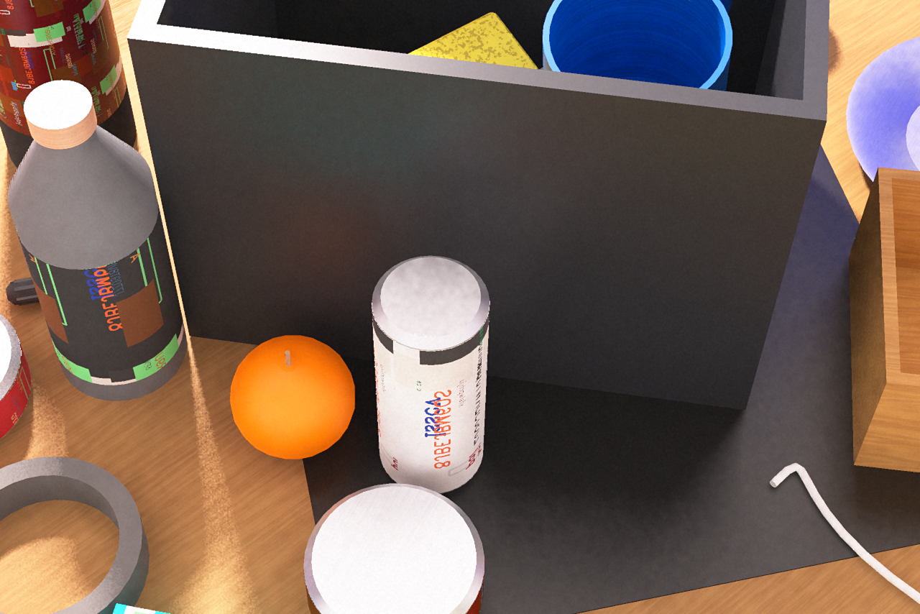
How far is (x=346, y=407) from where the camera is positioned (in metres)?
0.801

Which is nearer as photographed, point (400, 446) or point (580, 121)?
point (580, 121)

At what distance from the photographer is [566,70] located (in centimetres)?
81.2

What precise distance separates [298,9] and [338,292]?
20.0cm

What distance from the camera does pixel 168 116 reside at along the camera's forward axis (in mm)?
733

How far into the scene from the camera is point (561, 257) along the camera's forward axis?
770mm

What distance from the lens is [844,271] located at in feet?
2.967

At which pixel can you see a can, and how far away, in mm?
[430, 371], 723 mm

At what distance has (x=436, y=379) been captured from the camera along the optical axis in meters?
0.729

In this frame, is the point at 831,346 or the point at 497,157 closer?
the point at 497,157

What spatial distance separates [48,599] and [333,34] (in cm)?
36.3

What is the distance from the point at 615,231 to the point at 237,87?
18.5cm

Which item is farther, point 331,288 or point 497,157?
point 331,288

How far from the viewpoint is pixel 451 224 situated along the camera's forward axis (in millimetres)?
763

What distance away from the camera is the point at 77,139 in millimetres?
719

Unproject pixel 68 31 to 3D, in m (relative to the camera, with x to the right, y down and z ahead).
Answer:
(-0.206, -0.145, 0.850)

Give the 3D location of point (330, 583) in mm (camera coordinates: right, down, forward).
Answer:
(-60, 128, 746)

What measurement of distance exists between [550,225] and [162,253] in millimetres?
194
